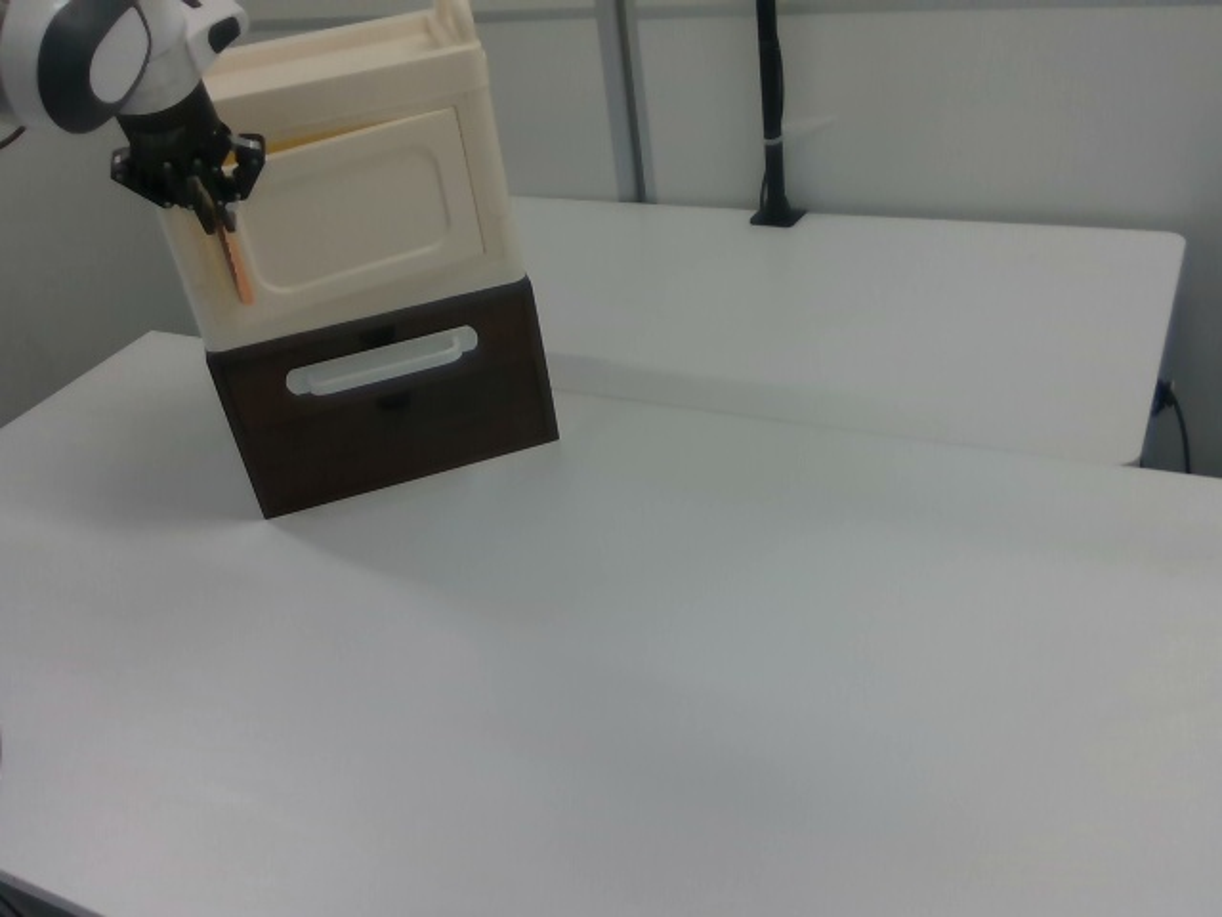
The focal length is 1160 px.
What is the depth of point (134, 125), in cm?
92.0
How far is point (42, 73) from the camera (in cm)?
74.8
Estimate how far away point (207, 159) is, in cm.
99.1
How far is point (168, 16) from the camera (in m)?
0.859
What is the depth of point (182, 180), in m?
1.003
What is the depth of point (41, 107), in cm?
76.4
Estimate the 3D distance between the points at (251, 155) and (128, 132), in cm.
10.1
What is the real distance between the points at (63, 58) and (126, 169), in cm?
25.3
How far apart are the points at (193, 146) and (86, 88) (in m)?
0.183
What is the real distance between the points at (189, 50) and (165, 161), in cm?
11.9
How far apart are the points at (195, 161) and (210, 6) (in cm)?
13.0
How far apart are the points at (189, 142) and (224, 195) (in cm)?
9.1
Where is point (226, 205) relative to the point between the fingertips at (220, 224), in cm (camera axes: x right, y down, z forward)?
1.5, -1.1, -3.0
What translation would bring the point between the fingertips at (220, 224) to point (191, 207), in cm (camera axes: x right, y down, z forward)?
-1.2, -0.7, -4.2
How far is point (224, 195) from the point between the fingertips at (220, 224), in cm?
5.5
